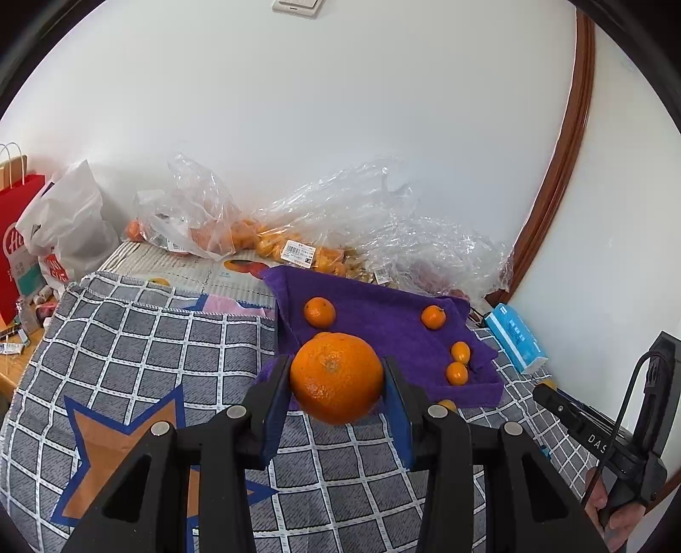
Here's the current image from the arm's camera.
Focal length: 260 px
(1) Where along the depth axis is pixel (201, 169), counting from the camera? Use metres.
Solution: roughly 0.265 m
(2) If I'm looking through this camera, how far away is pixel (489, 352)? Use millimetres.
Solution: roughly 366 mm
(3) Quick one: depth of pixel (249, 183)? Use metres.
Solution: roughly 0.451 m
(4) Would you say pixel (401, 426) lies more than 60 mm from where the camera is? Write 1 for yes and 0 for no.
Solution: 1
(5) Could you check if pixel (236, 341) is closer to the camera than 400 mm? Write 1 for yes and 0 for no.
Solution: 1
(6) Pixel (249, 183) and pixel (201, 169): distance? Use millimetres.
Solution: roughly 196 mm
